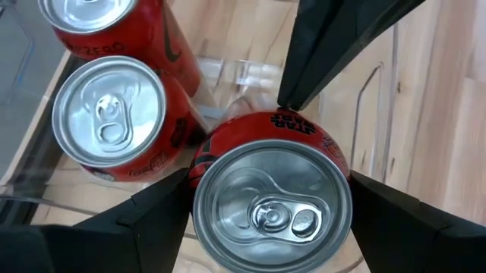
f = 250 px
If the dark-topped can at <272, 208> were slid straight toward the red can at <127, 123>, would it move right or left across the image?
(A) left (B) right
A
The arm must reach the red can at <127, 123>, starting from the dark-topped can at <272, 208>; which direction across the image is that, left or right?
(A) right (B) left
B
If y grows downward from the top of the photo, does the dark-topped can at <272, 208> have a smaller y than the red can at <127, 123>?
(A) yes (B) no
B
